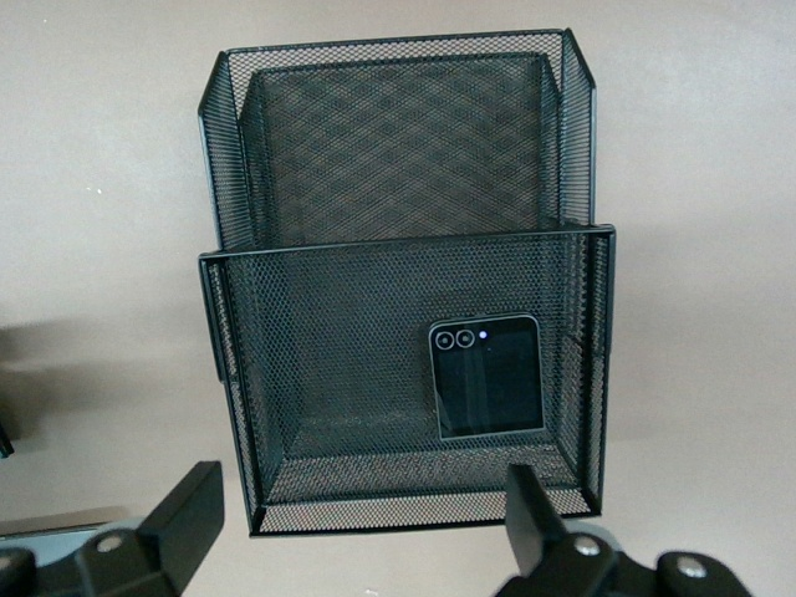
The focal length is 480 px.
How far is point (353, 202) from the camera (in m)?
0.426
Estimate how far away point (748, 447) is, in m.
0.487
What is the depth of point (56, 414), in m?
0.475
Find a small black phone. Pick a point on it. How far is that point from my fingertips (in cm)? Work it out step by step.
Where the fingertips would meet: pixel (369, 475), depth ≈ 16.4 cm
Small black phone: pixel (485, 357), depth ≈ 31.6 cm
Ahead = object depth - fingertip depth = 31.6 - 16.4 = 15.2 cm
Right of the fingertips ≈ 6.6 cm
Down from the fingertips ≈ -2.2 cm
Total distance = √(ahead² + right² + down²) = √(15.2² + 6.6² + (-2.2)²) = 16.7 cm
